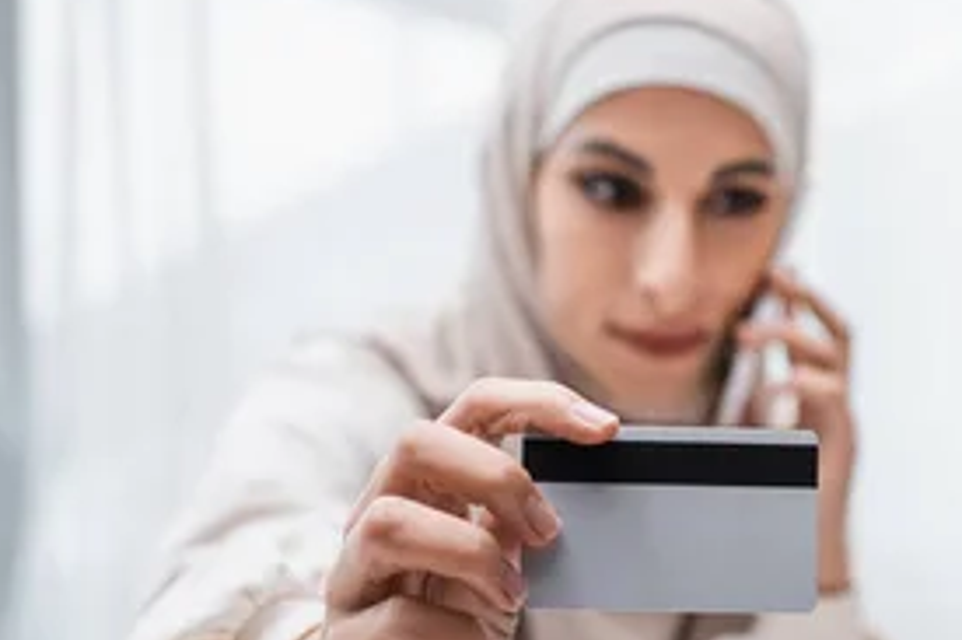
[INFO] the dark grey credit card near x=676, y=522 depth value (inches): 40
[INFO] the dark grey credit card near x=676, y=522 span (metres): 0.09
